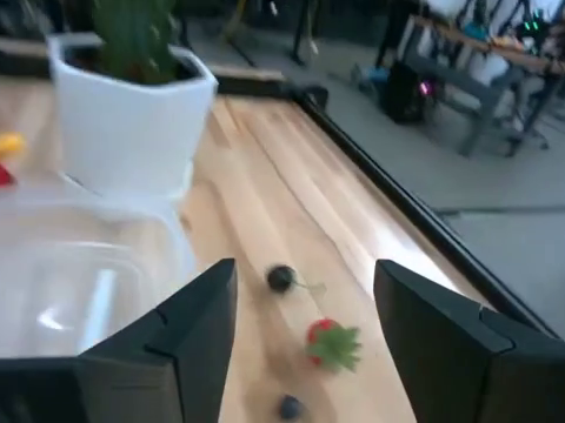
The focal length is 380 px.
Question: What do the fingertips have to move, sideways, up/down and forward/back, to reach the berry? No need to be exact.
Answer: 0 in left, 4 in down and 8 in forward to get there.

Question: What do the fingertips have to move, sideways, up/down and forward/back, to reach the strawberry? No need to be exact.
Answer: 1 in right, 5 in down and 5 in forward to get there.

